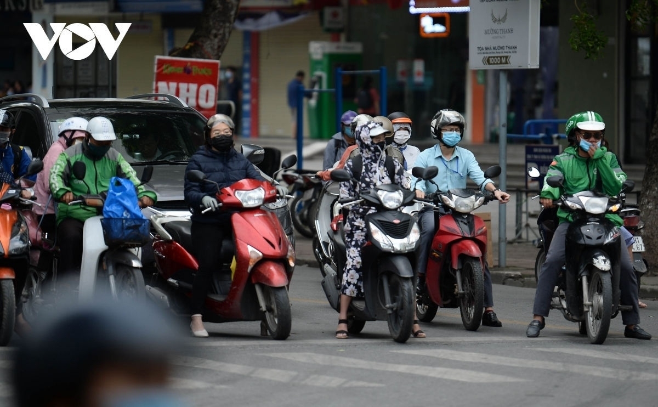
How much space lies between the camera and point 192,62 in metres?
31.4

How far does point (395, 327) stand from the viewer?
16547mm

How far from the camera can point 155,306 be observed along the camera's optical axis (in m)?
5.92

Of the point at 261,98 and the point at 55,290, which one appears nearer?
the point at 55,290

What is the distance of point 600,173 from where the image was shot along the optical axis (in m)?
17.4

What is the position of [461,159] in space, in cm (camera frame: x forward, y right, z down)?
(1889, 107, -36)

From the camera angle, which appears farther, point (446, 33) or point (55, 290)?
point (446, 33)

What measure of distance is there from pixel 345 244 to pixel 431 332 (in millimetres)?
1229

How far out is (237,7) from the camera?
33125mm

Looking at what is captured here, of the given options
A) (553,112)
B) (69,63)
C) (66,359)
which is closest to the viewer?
(66,359)

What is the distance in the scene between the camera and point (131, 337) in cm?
513

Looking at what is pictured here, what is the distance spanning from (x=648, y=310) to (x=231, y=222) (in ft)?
19.5

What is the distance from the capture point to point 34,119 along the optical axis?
2119 centimetres

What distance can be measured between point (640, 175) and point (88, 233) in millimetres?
26625

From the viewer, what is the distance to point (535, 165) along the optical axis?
30531 millimetres

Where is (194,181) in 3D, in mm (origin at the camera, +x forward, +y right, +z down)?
(16578, -956, -158)

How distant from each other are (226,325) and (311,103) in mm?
46716

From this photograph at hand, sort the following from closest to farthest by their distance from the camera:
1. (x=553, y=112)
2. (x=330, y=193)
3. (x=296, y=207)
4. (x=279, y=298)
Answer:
(x=279, y=298) < (x=330, y=193) < (x=296, y=207) < (x=553, y=112)

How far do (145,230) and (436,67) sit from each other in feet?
151

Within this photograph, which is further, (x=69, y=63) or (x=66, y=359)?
(x=69, y=63)

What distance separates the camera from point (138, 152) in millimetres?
21156

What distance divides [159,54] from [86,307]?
2682 inches

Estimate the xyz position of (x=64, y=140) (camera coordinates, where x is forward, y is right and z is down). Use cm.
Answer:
(1836, -208, -50)
